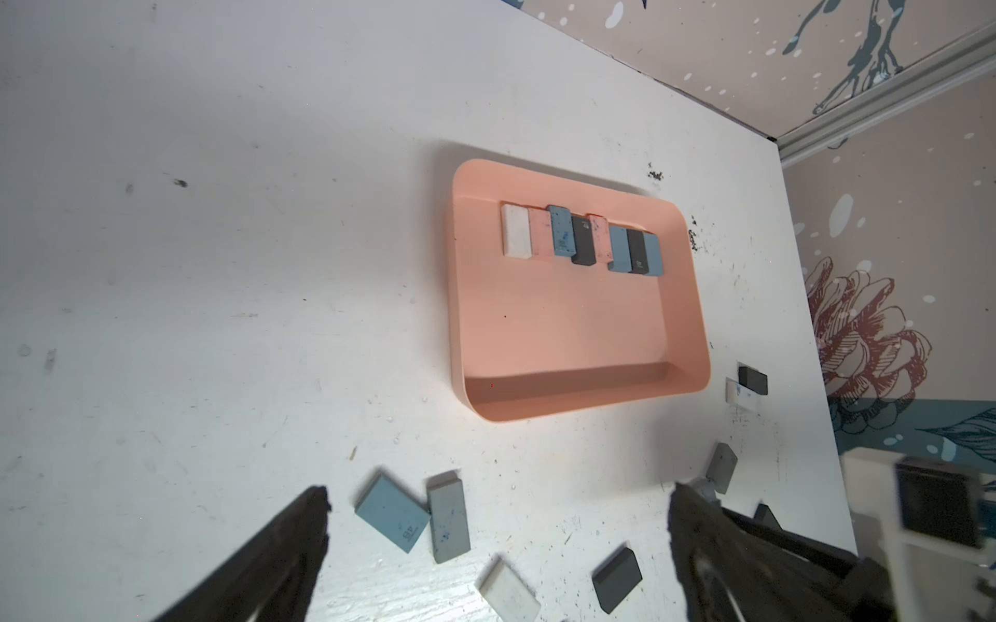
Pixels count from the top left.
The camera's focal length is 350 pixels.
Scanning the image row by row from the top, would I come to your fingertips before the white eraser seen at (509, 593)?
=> yes
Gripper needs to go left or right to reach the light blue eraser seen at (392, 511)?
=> left
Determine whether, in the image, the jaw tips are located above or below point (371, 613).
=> above
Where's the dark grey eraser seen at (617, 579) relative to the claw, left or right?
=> right
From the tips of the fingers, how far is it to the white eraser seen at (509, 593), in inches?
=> about 8.3 inches
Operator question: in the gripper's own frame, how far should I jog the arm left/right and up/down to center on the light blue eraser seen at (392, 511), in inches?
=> left: 2.6 inches and down: 5.0 inches
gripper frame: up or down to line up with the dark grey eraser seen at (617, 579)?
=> down
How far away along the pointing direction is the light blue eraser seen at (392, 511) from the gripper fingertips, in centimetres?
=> about 8.3 centimetres
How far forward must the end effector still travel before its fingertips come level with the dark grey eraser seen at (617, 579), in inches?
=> about 4.0 inches
